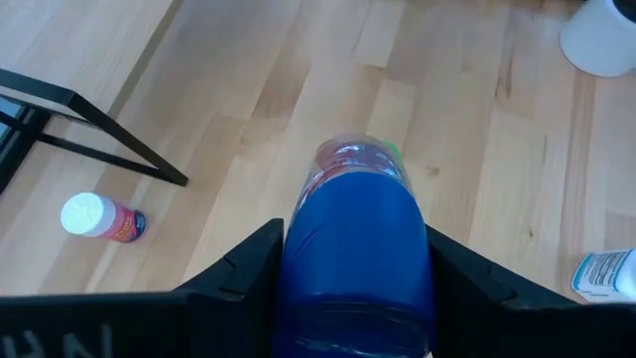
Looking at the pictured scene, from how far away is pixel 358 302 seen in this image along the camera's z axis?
0.222ft

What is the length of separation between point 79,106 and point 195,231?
18.2 centimetres

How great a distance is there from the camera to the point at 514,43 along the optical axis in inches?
16.58

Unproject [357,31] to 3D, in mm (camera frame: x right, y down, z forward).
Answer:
(48, -200, 426)

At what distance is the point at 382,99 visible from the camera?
1.308 feet

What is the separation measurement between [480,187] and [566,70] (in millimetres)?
206

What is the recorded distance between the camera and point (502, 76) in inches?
16.02

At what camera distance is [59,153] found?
379mm

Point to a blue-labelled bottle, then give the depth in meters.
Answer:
(358, 248), 0.075 meters

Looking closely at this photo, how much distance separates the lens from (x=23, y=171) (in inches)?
14.70

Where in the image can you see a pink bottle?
(99, 216)

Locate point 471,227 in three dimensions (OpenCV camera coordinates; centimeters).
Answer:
(16.7, 5.1, 35.6)

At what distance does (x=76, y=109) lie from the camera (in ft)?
0.681

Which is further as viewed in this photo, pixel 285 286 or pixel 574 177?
pixel 574 177

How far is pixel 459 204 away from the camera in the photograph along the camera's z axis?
362 millimetres

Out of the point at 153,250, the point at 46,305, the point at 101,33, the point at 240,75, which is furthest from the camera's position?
the point at 240,75

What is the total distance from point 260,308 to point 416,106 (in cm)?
37.2

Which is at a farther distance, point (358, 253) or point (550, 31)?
point (550, 31)

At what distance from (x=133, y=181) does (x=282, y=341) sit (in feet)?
1.192
